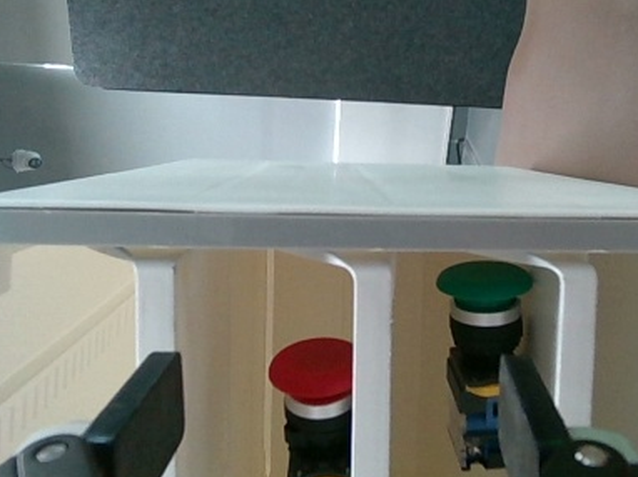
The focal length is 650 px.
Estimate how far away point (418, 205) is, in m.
0.211
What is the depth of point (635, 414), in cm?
26.8
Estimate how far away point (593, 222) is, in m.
0.199
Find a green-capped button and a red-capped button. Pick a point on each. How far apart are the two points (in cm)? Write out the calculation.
Green-capped button: pixel (483, 287), depth ~ 25.2 cm
Red-capped button: pixel (313, 367), depth ~ 25.0 cm
Gap in the image plane ~ 7.3 cm
Depth gap = 25.2 - 25.0 = 0.2 cm
Straight-line distance = sqrt(gap in the image plane**2 + depth gap**2) = sqrt(7.3**2 + 0.2**2) = 7.3 cm
